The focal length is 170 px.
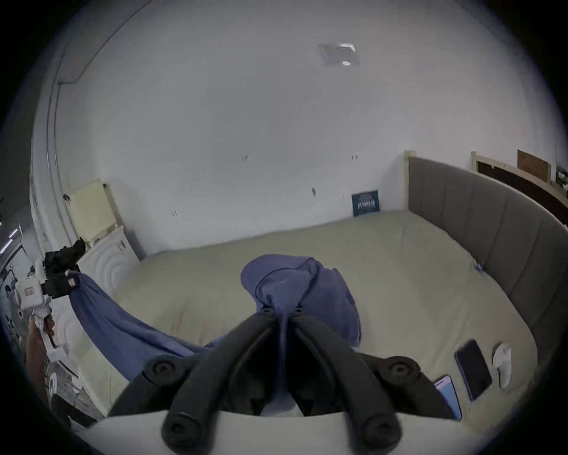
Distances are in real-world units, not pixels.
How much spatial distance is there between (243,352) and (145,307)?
912 mm

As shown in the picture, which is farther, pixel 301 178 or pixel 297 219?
pixel 297 219

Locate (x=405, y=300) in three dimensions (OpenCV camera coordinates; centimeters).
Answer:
(35.6, 21.3, 37.8)

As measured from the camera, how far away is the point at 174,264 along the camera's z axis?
925 millimetres

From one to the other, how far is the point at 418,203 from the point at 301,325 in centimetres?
98.6

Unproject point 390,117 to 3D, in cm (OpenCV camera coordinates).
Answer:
(62.5, -64.8, 71.6)

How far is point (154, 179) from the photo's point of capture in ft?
3.08

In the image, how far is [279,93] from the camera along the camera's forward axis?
0.71 m

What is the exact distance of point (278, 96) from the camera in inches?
28.43

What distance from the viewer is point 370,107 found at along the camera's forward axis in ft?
2.33

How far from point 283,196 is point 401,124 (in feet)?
2.87

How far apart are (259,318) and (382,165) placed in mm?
1063

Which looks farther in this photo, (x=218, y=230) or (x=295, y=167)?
(x=218, y=230)

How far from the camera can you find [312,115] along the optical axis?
763 mm

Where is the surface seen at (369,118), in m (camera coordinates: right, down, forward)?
(0.483, -0.615, 0.739)

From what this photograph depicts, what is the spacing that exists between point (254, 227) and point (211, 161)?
0.49 metres

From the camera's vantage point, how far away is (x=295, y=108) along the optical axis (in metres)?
0.75

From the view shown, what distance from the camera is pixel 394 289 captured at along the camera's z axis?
42.8 centimetres

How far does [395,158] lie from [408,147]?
5.00 inches

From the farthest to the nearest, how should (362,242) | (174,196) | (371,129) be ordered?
(174,196) > (371,129) > (362,242)

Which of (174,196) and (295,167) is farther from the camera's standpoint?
(174,196)

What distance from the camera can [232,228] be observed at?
3.529 ft

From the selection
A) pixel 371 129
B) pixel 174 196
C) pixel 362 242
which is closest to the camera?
pixel 362 242
